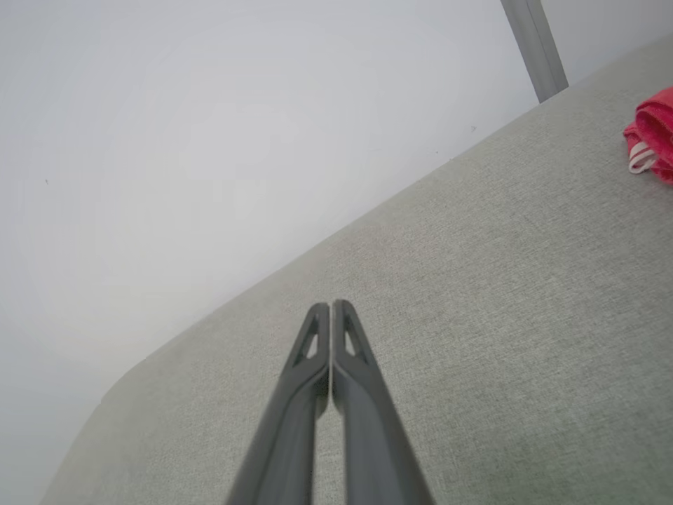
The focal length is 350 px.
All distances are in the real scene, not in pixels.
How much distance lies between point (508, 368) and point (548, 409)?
0.096 feet

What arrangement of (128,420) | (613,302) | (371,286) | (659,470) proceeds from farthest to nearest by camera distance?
1. (128,420)
2. (371,286)
3. (613,302)
4. (659,470)

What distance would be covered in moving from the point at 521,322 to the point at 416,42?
481mm

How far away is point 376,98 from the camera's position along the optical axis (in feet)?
1.801

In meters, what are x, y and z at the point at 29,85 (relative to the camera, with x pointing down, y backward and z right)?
(-0.250, -0.487, -0.461)

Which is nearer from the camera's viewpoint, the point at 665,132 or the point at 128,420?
the point at 665,132

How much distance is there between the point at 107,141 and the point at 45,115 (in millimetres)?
99

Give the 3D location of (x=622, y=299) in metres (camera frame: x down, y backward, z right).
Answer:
(0.026, -0.188, 0.154)

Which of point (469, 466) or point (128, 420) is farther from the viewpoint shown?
point (128, 420)

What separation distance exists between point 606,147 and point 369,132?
0.349 meters

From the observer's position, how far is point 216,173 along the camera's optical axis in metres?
0.562

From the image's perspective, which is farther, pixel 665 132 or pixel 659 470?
pixel 665 132

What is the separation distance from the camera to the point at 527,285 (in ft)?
0.752

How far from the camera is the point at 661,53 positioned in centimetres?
34.3

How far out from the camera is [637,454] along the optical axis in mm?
145

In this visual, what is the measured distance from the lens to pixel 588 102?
0.350 meters

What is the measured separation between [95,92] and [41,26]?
105 millimetres

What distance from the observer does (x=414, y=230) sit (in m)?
0.357

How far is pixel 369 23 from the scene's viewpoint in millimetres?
509

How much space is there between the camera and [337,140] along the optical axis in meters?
0.568

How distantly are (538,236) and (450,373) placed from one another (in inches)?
4.73

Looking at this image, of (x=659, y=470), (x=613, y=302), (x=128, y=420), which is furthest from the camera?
(x=128, y=420)

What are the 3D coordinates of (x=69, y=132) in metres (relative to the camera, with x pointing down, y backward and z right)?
(-0.187, -0.515, -0.414)
